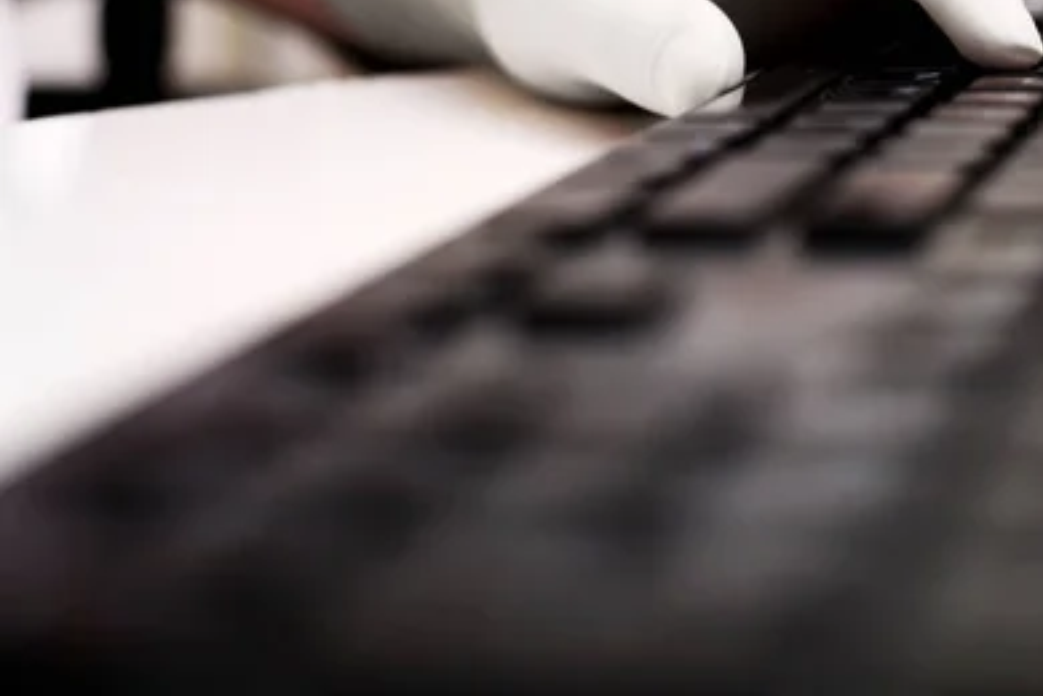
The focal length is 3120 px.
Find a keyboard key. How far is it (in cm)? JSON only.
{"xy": [734, 199], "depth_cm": 42.4}
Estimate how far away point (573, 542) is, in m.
0.32
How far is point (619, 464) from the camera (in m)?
0.33
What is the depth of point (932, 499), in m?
0.33
